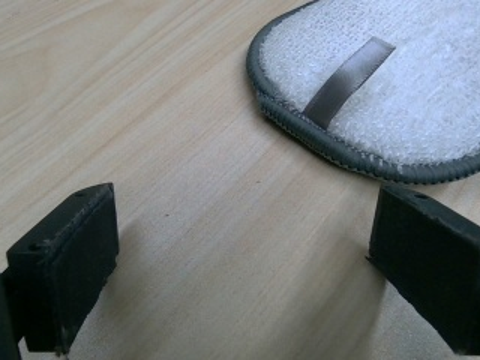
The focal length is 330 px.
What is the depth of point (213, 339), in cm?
9.0
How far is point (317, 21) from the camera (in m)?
0.135
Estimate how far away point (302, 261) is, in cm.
10.1
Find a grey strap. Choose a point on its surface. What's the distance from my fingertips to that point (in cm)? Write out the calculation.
Where the fingertips would meet: pixel (245, 198), depth ≈ 11.2 cm
Grey strap: pixel (365, 62), depth ≈ 11.1 cm
Forward = object depth - fingertip depth = 11.1 - 11.2 = -0.1 cm
Right of the fingertips ≈ 4.1 cm
Down from the fingertips ≈ -4.7 cm
Total distance = √(forward² + right² + down²) = √((-0.1)² + 4.1² + (-4.7)²) = 6.2 cm
